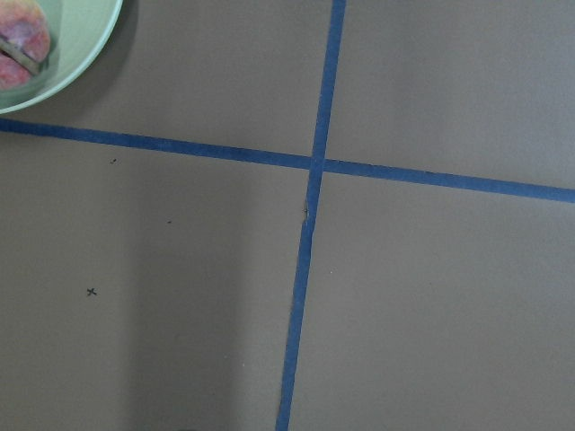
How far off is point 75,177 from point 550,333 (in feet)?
1.307

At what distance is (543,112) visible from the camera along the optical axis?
32.0 centimetres

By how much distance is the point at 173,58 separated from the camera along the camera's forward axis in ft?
1.059

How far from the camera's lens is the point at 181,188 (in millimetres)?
329

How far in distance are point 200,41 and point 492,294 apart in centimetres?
30.3

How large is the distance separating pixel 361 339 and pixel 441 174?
0.146 metres

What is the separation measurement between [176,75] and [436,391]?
326mm

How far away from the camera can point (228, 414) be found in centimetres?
34.1

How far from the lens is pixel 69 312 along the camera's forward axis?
13.30 inches

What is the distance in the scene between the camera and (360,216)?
328 millimetres

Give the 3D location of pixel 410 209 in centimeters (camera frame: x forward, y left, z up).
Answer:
(32.7, -9.6, 0.4)

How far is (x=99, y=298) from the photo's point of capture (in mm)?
337

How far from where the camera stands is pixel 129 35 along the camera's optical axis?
32.2 centimetres

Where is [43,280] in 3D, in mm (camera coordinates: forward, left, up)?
(336, 199, -54)

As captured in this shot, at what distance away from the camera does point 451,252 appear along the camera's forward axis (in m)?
0.328

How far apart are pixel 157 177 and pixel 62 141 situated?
8.1 centimetres

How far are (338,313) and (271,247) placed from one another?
7.6cm

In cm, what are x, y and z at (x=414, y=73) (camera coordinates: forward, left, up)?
(32.0, -9.7, 10.9)
